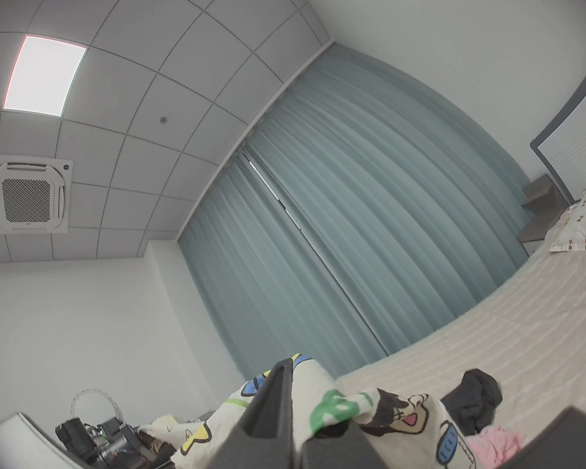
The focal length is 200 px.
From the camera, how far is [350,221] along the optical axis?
5.018ft

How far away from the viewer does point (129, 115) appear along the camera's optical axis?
1261mm

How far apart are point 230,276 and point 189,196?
3.894 feet

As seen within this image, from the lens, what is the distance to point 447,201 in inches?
46.45

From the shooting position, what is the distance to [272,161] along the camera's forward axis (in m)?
1.964

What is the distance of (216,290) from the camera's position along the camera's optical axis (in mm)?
2287

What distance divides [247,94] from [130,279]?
2.710 metres

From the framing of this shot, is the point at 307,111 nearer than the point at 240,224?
Yes

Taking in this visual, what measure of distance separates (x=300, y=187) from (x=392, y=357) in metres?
1.500

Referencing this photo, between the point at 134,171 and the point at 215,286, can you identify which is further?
the point at 215,286

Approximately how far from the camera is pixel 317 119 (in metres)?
1.736

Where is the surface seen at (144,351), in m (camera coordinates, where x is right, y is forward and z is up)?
(-1.739, 1.721, -1.313)

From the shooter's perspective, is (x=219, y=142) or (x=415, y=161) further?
(x=219, y=142)

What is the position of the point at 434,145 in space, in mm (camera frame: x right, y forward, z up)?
(1038, 1234, 681)

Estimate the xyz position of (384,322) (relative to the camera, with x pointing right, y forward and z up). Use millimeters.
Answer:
(690, 1320, -640)

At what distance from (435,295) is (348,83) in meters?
1.922

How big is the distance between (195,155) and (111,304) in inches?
80.79

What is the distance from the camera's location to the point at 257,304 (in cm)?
194.8

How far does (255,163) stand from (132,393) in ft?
9.162

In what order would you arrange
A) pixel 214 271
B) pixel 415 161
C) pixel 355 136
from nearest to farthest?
1. pixel 415 161
2. pixel 355 136
3. pixel 214 271

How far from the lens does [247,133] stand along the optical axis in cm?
214.7

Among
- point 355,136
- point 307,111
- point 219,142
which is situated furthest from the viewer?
point 219,142

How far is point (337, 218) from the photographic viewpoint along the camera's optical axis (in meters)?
1.580
